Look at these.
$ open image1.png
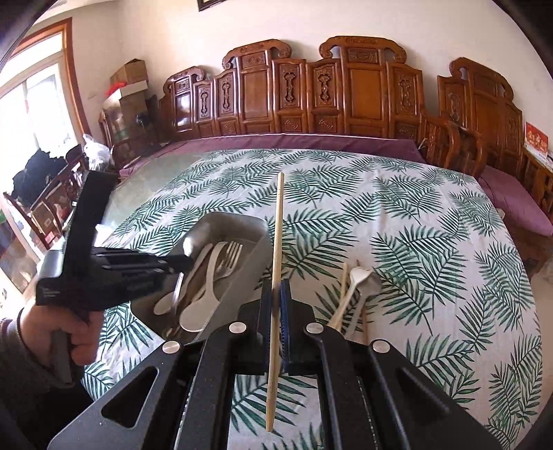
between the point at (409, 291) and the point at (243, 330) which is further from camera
Between the point at (243, 330) and the point at (409, 291), the one that lies farther from the camera is the point at (409, 291).
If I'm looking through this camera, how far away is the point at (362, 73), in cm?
The point at (362, 73) sits 88.8 centimeters from the camera.
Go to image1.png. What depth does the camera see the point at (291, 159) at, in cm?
Relative to the camera, the point at (291, 159) sits at a depth of 60.2 centimeters.
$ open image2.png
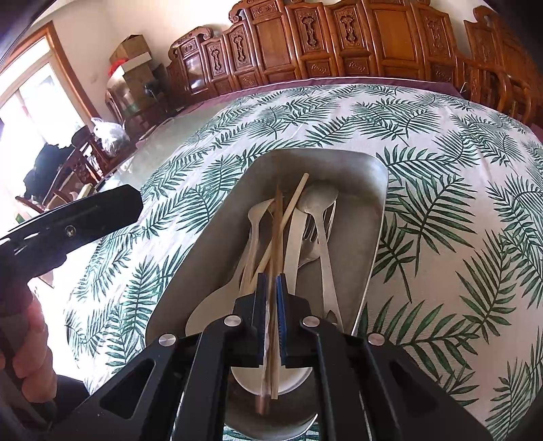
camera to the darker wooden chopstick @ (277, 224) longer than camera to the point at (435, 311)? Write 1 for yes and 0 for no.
1
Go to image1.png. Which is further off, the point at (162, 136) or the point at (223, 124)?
In terms of distance to the camera, between the point at (162, 136) and the point at (223, 124) the larger belongs to the point at (162, 136).
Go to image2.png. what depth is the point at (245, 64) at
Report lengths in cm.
In camera coordinates, the point at (245, 64) has a depth of 105.7 centimeters.
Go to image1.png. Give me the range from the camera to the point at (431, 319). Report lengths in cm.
The point at (431, 319) is at a depth of 20.0 centimeters.
